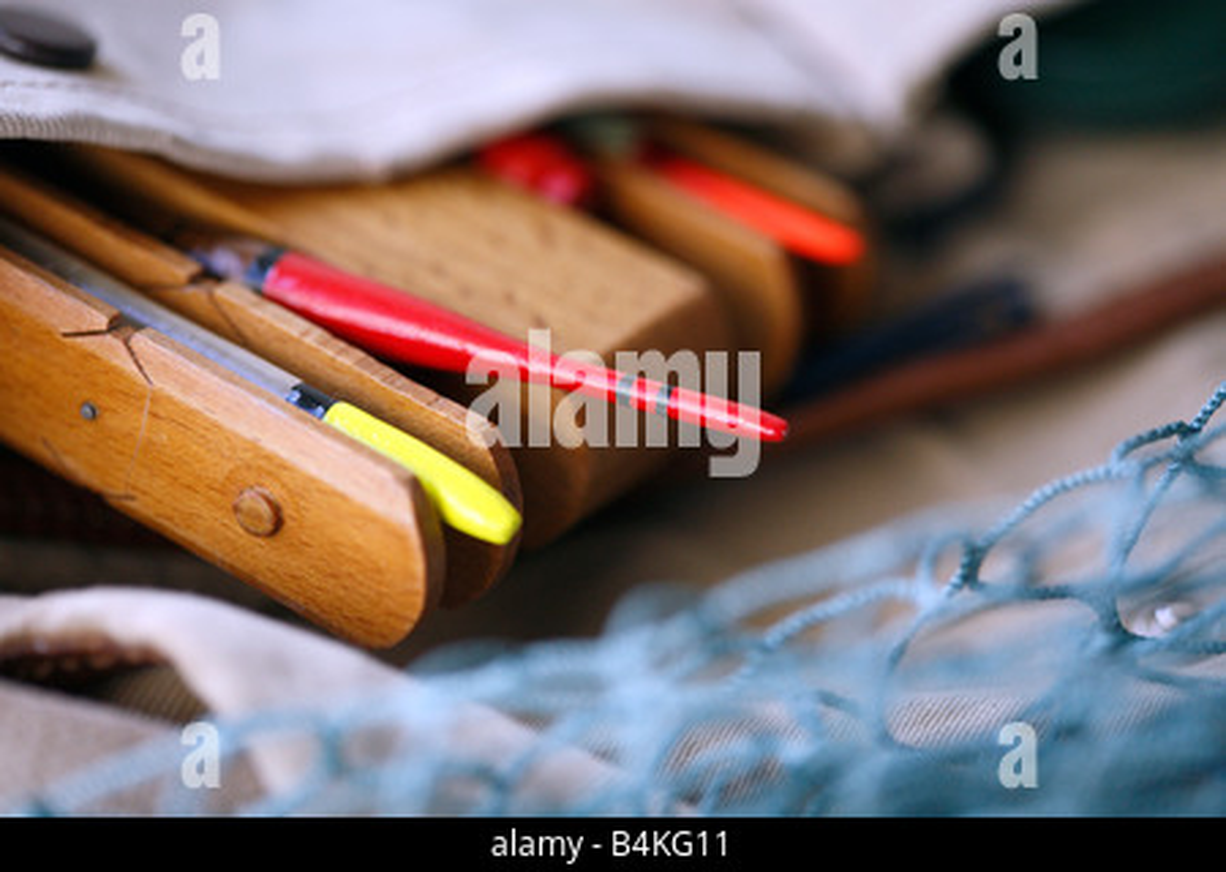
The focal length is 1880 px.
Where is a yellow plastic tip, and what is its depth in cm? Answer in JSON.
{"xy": [434, 478], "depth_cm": 19.1}
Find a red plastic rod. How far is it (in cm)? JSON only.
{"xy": [467, 341], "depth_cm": 20.7}
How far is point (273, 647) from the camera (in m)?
0.19
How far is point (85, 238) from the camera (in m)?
0.21
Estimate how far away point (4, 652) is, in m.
0.20
